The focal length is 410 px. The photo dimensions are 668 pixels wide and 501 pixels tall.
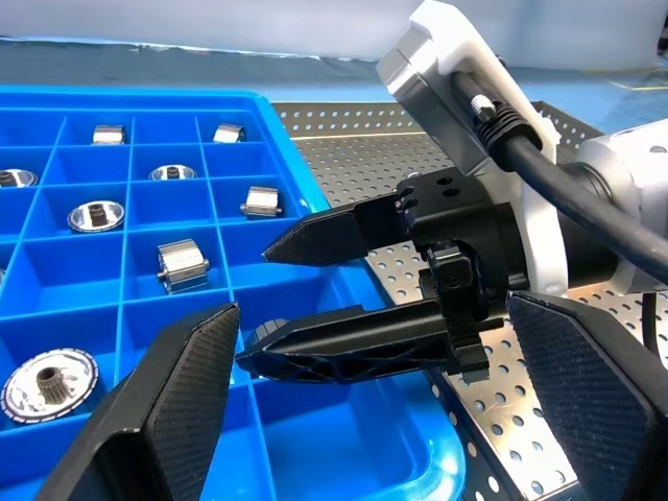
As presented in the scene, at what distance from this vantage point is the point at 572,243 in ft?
0.436

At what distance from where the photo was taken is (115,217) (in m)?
0.240

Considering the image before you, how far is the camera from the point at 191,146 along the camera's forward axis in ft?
0.942

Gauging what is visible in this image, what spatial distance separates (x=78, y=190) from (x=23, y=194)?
1.11 inches

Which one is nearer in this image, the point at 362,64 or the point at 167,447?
the point at 167,447

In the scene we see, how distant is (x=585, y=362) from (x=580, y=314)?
0.40 inches

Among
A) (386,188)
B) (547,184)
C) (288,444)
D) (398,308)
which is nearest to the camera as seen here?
(547,184)

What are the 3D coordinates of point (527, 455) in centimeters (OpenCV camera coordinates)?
(9.5, 9.9, 20.1)

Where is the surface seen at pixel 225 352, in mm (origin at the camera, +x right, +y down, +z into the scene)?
(-25, 23, 95)

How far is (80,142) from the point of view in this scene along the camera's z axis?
296 mm

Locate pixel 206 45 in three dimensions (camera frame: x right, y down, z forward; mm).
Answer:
(-193, -316, 618)

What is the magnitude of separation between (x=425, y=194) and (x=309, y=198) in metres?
0.092

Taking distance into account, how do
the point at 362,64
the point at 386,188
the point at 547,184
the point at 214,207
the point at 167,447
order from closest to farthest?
the point at 167,447
the point at 547,184
the point at 214,207
the point at 386,188
the point at 362,64

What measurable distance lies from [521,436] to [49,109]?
0.359m

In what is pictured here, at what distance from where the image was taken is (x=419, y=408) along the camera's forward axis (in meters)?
0.151

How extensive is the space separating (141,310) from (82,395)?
0.041 m

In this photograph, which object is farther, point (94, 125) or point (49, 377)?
point (94, 125)

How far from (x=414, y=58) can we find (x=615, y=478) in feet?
0.338

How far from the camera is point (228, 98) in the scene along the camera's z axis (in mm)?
333

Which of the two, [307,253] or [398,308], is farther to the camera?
[307,253]

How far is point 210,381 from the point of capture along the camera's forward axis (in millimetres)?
84

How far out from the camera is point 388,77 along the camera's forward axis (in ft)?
0.385

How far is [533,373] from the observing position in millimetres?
94
